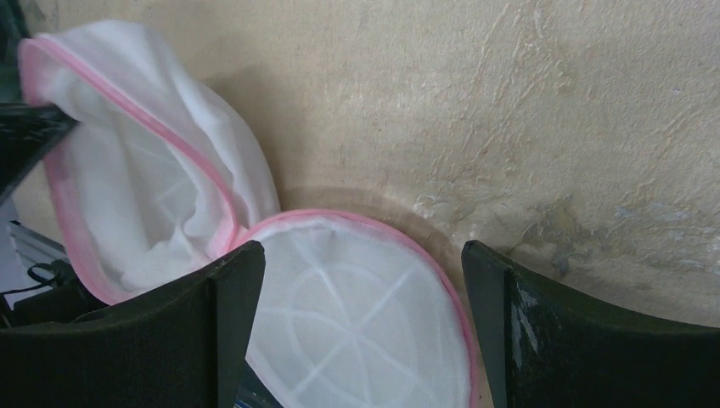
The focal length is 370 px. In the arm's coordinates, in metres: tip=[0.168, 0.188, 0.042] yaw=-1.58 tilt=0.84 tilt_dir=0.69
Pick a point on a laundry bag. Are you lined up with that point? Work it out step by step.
Laundry bag: pixel (158, 172)
Going straight down, the gripper lands at: (399, 228)
Error right in the picture: about -0.162 m
Error up in the picture: about 0.014 m
Picture right, in the arm's axes = (cos(yaw), sin(yaw)) = (cos(-1.58), sin(-1.58)) = (-0.009, -1.000)
Picture up, in the arm's axes = (-sin(yaw), cos(yaw)) = (1.000, -0.009)
Move = error right * picture right + error up * picture up = -0.162 * (-0.009, -1.000) + 0.014 * (1.000, -0.009) = (0.015, 0.162) m
Goal = tip + move = (0.168, 0.188) + (0.015, 0.162) = (0.183, 0.350) m
Length of the move = sqrt(0.015^2 + 0.162^2) = 0.163 m
Lined up (within 0.02 m)? 0.163 >= 0.02, so no
